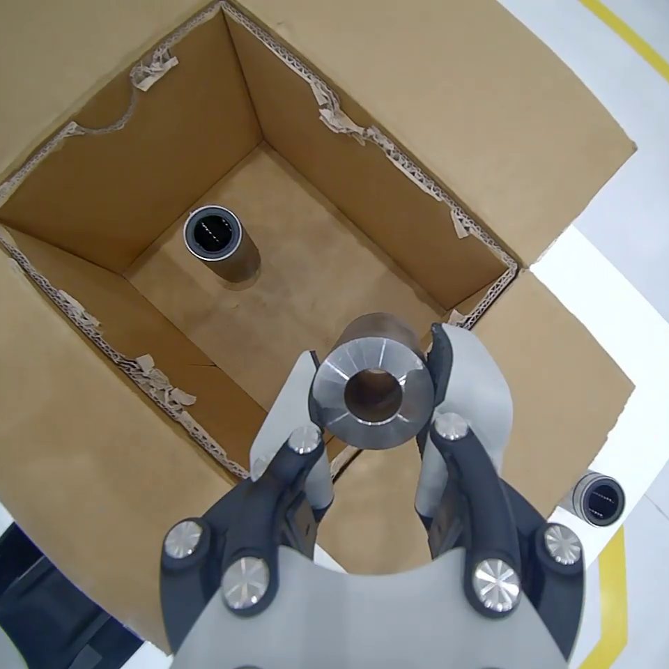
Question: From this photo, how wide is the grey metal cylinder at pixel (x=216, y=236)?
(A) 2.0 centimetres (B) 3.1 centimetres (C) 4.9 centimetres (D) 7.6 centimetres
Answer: C

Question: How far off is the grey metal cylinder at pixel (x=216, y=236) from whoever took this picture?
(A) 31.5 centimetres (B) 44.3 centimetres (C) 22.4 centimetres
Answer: A

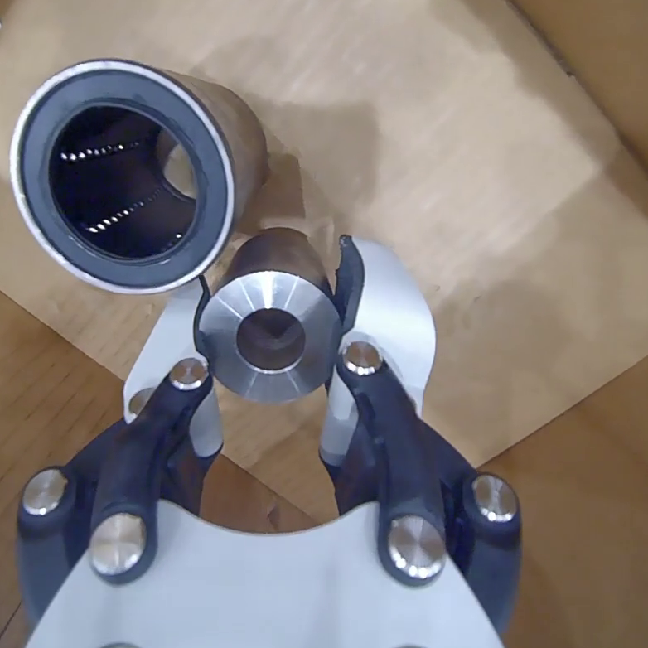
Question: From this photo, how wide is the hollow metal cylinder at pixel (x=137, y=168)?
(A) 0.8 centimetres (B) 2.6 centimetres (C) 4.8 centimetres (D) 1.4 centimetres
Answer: C

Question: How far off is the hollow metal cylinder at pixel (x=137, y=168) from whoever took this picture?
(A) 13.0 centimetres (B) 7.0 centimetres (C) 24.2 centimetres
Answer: A

